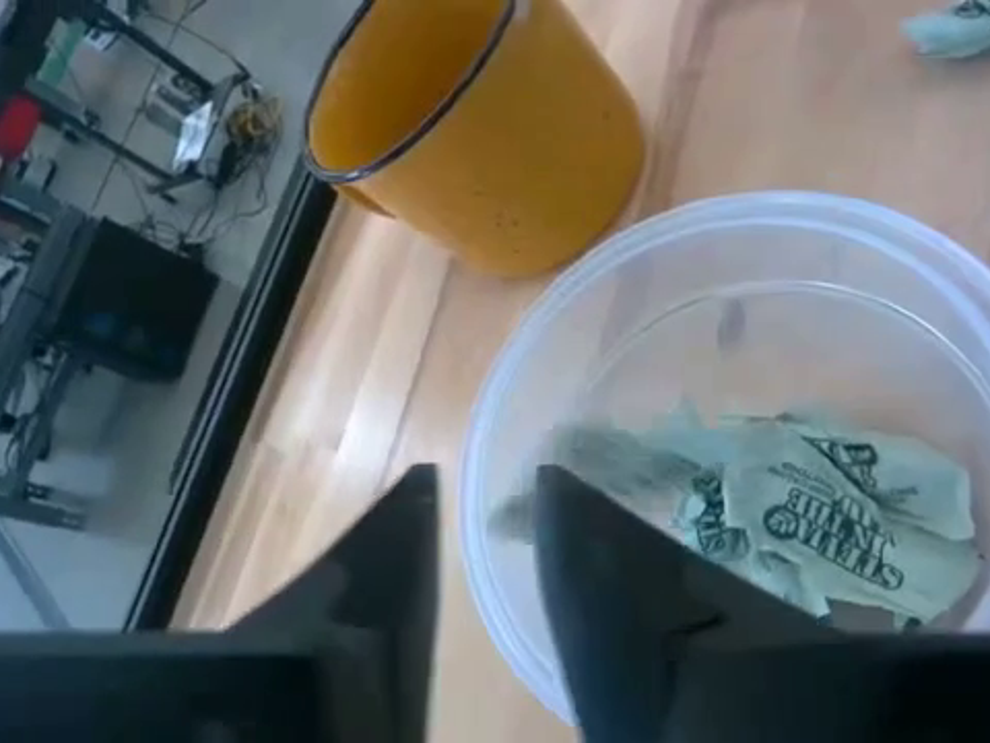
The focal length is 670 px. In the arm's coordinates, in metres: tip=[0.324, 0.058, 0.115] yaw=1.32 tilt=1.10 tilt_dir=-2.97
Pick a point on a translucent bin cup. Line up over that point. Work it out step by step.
Translucent bin cup: at (772, 302)
Spot straight below the gripper: (728, 632)
Error right in the picture: about 0.046 m
Error up in the picture: about 0.047 m
Picture right, in the arm's axes = (cos(yaw), sin(yaw)) = (cos(1.32), sin(1.32)) = (0.248, 0.969)
Picture up, in the arm's axes = (-sin(yaw), cos(yaw)) = (-0.969, 0.248)
Move = error right * picture right + error up * picture up = 0.046 * (0.248, 0.969) + 0.047 * (-0.969, 0.248) = (-0.034, 0.056) m
Target = tip + move = (0.324, 0.058) + (-0.034, 0.056) = (0.290, 0.114) m
Distance to move = sqrt((-0.034)^2 + 0.056^2) = 0.066 m
Lined up before moving (within 0.02 m)? 0.066 >= 0.02, so no
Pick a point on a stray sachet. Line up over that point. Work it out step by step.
Stray sachet: at (871, 560)
Spot straight below the gripper: (728, 632)
Error right in the picture: about 0.041 m
Error up in the picture: about 0.008 m
Picture right, in the arm's axes = (cos(yaw), sin(yaw)) = (cos(1.32), sin(1.32)) = (0.248, 0.969)
Picture up, in the arm's axes = (-sin(yaw), cos(yaw)) = (-0.969, 0.248)
Move = error right * picture right + error up * picture up = 0.041 * (0.248, 0.969) + 0.008 * (-0.969, 0.248) = (0.002, 0.042) m
Target = tip + move = (0.324, 0.058) + (0.002, 0.042) = (0.326, 0.100) m
Distance to move = sqrt(0.002^2 + 0.042^2) = 0.042 m
Lined up before moving (within 0.02 m)? 0.042 >= 0.02, so no
